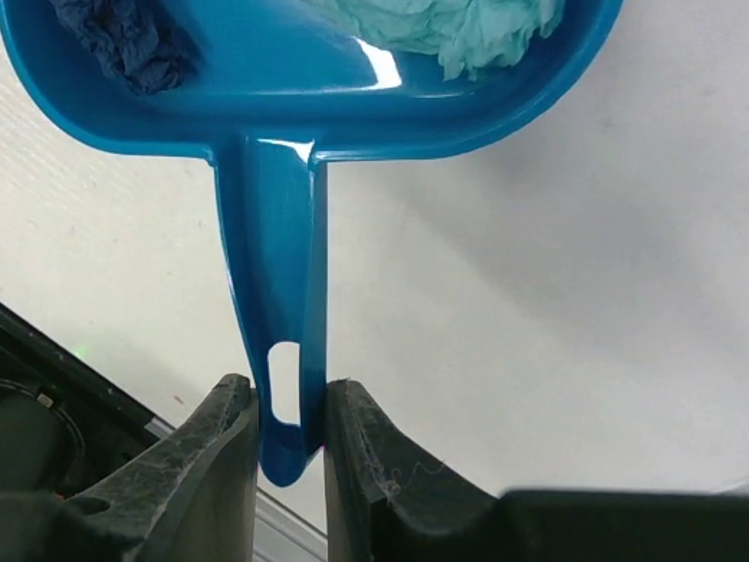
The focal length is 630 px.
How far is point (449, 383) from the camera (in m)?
0.27
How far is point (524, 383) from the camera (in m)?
0.26
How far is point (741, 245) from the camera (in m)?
0.21
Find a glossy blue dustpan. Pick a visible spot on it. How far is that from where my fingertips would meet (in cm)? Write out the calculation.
Where the fingertips would meet: pixel (290, 393), depth ≈ 14.9 cm
Glossy blue dustpan: pixel (296, 98), depth ≈ 12.8 cm
Forward = object depth − fingertip depth = 12.8 − 14.9 = -2.1 cm
Right of the fingertips ≈ 0.2 cm
Down from the fingertips ≈ -6.3 cm
Total distance = √(forward² + right² + down²) = √((-2.1)² + 0.2² + (-6.3)²) = 6.6 cm
